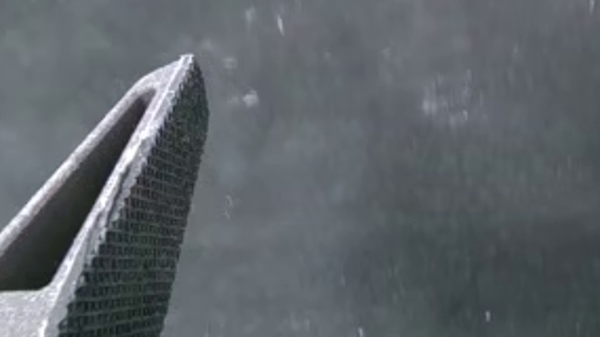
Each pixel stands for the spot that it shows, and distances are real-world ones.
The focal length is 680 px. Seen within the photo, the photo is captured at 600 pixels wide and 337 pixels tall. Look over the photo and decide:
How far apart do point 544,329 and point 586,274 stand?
0.070 ft

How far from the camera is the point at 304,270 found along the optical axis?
0.730 ft

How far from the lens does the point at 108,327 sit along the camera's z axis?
88mm

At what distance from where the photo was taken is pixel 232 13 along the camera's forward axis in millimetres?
270

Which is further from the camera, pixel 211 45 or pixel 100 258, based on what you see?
pixel 211 45

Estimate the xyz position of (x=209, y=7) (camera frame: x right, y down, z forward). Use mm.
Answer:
(-36, -64, 274)

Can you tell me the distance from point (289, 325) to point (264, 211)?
0.125 feet

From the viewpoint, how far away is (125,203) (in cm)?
9.3

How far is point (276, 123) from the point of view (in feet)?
0.805

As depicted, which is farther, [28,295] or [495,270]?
[495,270]

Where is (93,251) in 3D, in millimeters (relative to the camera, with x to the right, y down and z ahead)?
(-24, 9, 86)

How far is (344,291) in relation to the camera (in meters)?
0.217

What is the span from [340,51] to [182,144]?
147mm

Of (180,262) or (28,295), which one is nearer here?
(28,295)

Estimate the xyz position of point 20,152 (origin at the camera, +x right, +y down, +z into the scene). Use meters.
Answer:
(-0.100, -0.007, 0.264)

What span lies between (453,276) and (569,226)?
0.132 feet

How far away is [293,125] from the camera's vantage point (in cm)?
24.4

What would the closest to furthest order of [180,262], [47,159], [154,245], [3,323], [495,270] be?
1. [3,323]
2. [154,245]
3. [495,270]
4. [180,262]
5. [47,159]

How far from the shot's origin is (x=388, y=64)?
0.806 feet

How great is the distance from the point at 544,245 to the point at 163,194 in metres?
0.141

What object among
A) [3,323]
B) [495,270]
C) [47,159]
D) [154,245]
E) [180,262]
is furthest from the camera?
[47,159]

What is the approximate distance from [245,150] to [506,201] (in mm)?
91

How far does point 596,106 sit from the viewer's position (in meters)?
0.222
